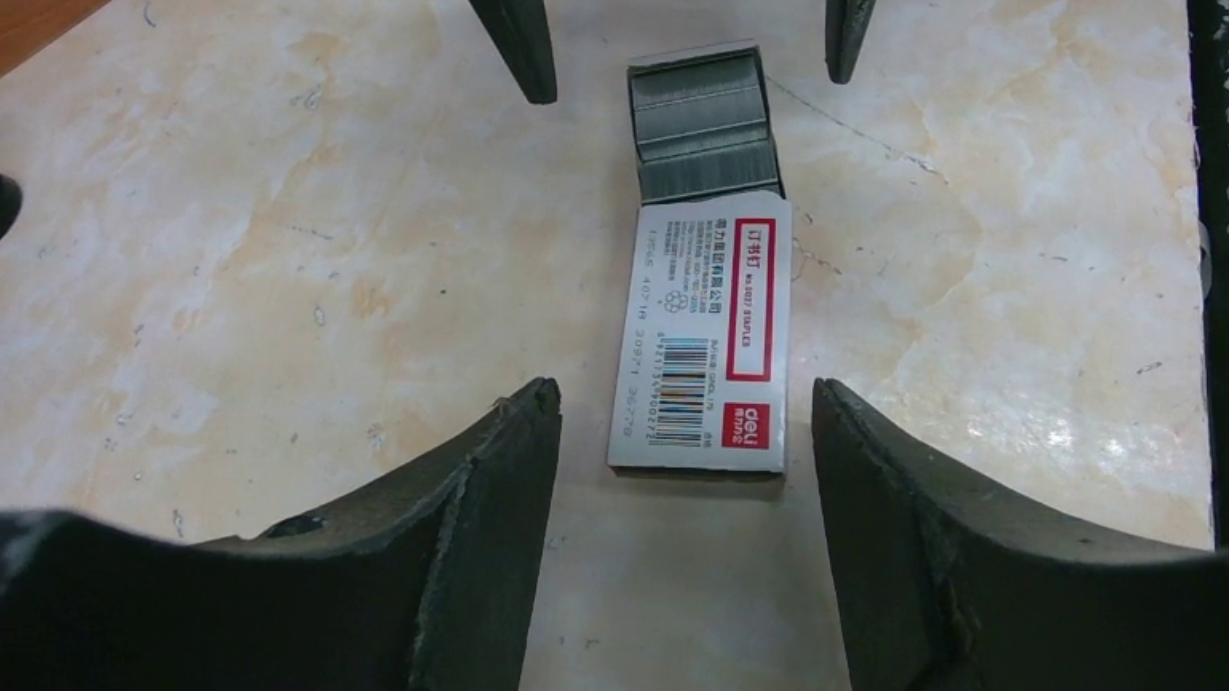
the small box at pixel <698, 418> - width ... 37 millimeters
